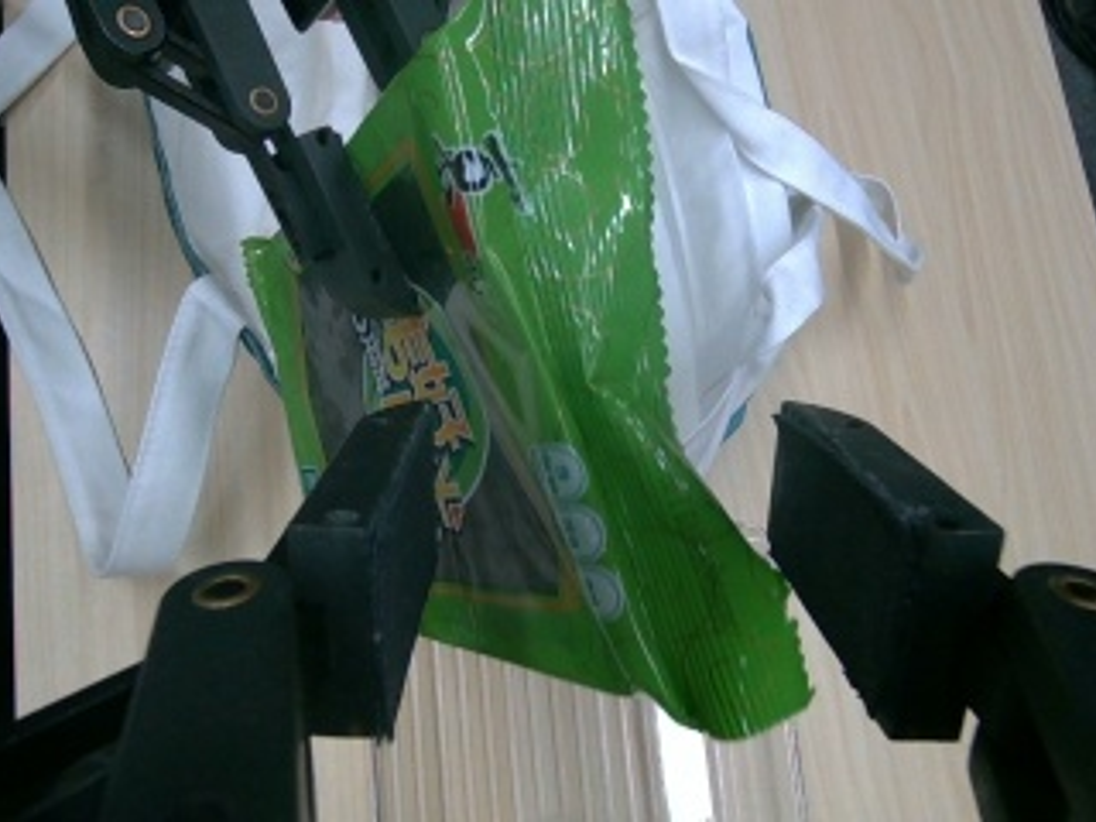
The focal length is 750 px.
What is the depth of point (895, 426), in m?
0.401
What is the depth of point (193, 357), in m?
0.253
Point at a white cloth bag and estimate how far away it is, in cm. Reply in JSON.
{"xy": [751, 179], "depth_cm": 31.3}
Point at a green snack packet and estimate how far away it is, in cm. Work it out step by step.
Position in the image: (604, 580)
Opposite edges: (415, 60), (585, 684)
Span in pixels = √((585 - 415)² + (684 - 60)²) = 647 px
Actual span ≈ 11.1 cm
Distance = focal length · actual span / span in pixels = 750 · 11.1 / 647 = 12.9 cm
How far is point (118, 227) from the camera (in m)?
0.329
